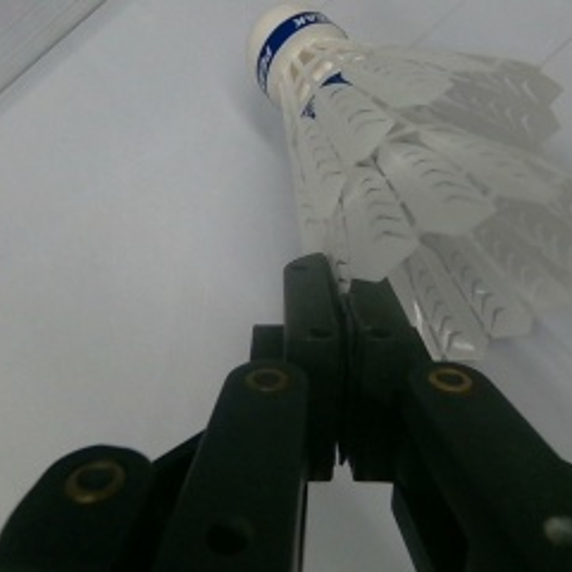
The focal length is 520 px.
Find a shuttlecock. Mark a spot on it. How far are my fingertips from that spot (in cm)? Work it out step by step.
Where the fingertips would meet: pixel (328, 316), depth ≈ 11.2 cm
Shuttlecock: pixel (415, 168), depth ≈ 9.9 cm
Ahead = object depth - fingertip depth = 9.9 - 11.2 = -1.3 cm
Right of the fingertips ≈ 1.6 cm
Down from the fingertips ≈ -2.9 cm
Distance = √(ahead² + right² + down²) = √((-1.3)² + 1.6² + (-2.9)²) = 3.6 cm
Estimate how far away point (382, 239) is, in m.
0.099
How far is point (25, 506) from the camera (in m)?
0.053
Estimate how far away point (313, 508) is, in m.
0.130
